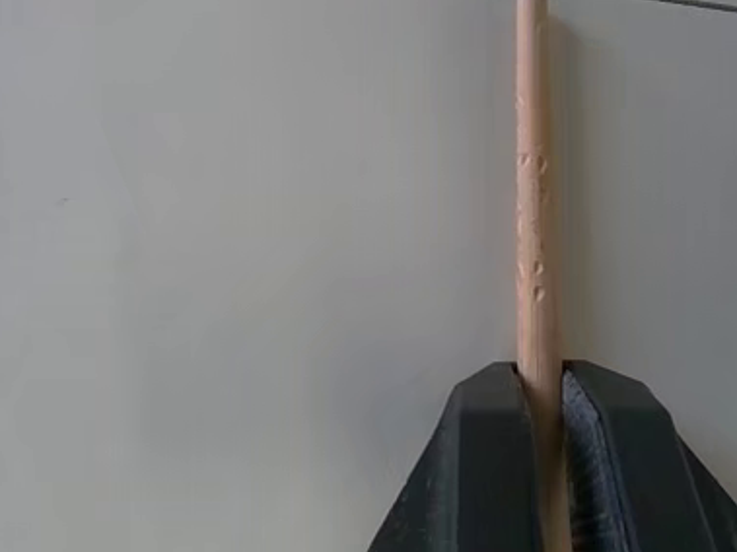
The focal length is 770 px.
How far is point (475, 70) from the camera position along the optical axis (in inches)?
4.33

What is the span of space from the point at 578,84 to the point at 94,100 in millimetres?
67

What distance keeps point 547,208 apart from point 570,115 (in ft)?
0.051

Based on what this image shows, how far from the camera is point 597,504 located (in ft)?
0.223

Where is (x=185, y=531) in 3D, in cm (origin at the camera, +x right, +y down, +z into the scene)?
(-2.4, 3.3, 10.2)

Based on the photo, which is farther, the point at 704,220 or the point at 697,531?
the point at 704,220

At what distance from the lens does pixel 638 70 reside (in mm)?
110

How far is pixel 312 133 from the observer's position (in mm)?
109

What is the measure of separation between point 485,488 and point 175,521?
0.052 metres

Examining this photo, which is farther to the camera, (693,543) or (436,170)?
(436,170)

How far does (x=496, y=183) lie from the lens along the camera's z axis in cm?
10.6

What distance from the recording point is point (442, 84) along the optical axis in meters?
0.110

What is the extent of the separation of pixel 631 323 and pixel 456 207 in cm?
2.9

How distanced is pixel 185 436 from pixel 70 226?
0.032 m

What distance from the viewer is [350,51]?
0.111 meters

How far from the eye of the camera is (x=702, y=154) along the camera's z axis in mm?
108

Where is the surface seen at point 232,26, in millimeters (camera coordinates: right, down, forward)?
(-19, -35, 113)

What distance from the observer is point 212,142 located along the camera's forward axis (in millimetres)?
110

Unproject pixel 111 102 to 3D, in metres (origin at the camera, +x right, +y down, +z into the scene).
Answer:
(-0.035, -0.024, 0.113)

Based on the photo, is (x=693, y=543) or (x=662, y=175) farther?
(x=662, y=175)
